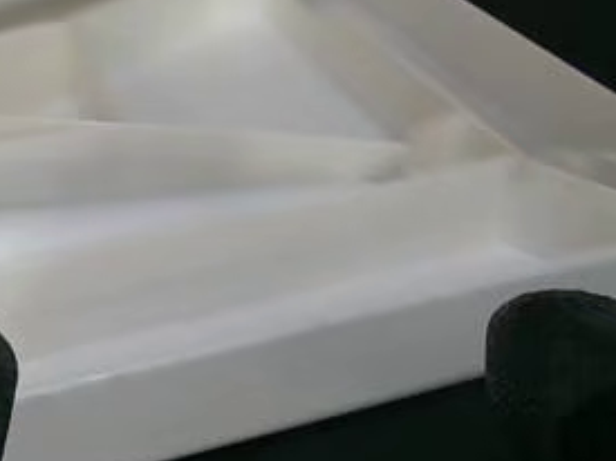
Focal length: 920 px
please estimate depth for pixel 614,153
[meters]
0.29 meters
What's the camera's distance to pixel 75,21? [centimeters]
42 centimeters
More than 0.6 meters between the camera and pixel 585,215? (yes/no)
no
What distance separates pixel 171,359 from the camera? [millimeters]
218 millimeters
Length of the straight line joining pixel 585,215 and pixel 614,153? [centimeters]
4 centimeters
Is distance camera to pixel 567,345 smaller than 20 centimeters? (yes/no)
yes
